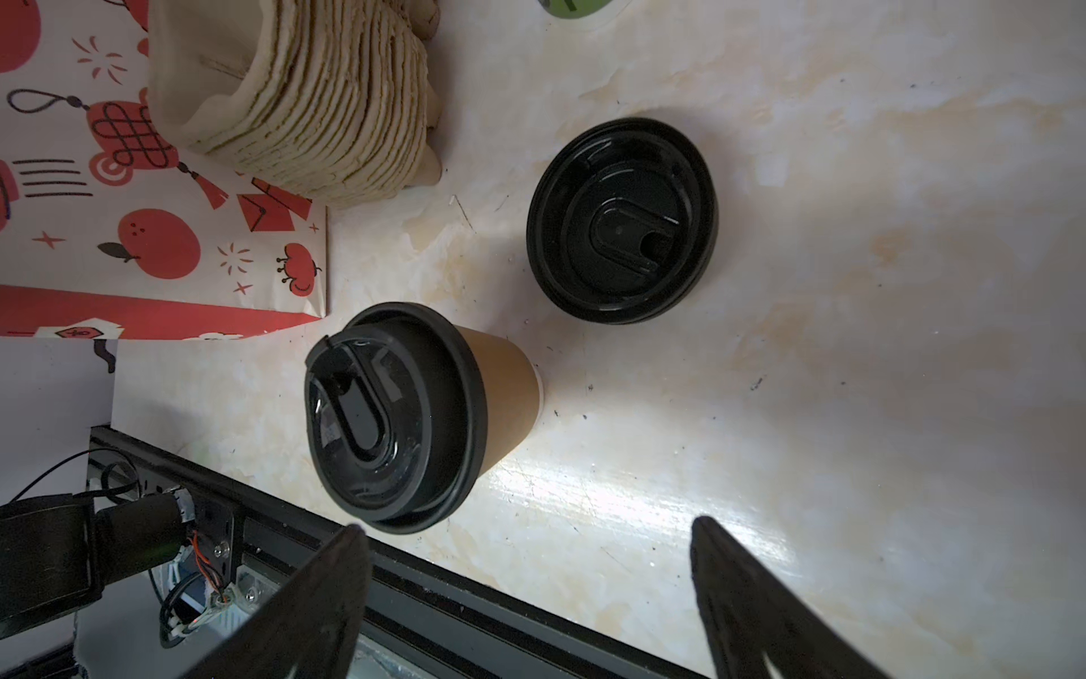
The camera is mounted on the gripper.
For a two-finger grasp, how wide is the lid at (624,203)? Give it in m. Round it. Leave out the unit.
0.09
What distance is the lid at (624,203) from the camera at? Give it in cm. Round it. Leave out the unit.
19
